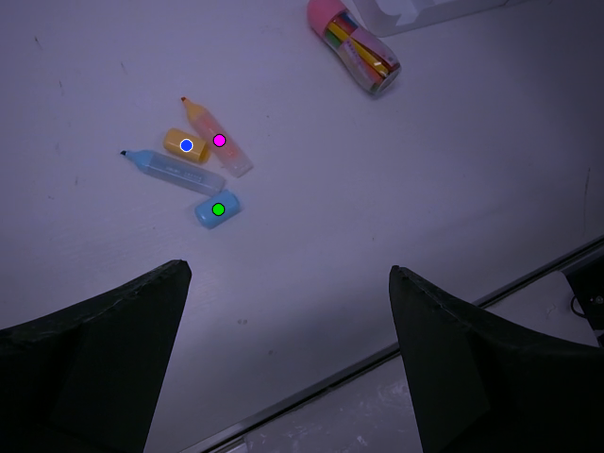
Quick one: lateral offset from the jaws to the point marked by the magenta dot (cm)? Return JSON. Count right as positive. {"right_cm": -8.1}
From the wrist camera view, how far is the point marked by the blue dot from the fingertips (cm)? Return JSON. {"answer_cm": 26.6}
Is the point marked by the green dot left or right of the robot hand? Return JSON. {"answer": "left"}
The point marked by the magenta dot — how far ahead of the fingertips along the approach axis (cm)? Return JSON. {"answer_cm": 23.0}
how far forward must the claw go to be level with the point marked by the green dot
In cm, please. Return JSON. {"answer_cm": 16.3}
